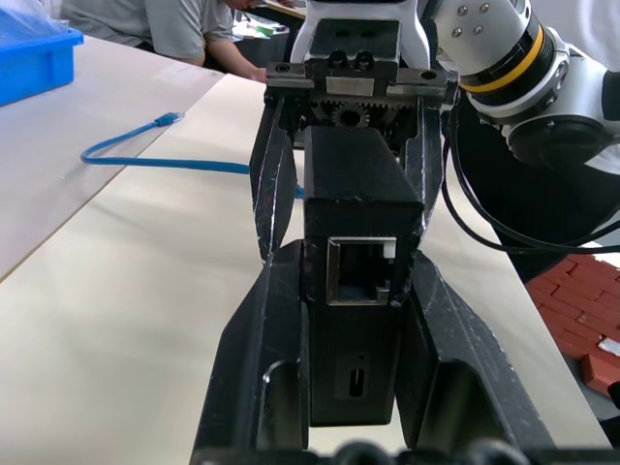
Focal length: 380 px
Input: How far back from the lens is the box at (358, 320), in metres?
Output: 0.07
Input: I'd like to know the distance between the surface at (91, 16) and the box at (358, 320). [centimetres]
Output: 139
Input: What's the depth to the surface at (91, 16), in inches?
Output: 44
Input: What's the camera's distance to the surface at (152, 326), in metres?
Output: 0.23
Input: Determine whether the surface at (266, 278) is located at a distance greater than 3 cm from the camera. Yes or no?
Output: yes
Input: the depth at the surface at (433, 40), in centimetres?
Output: 20
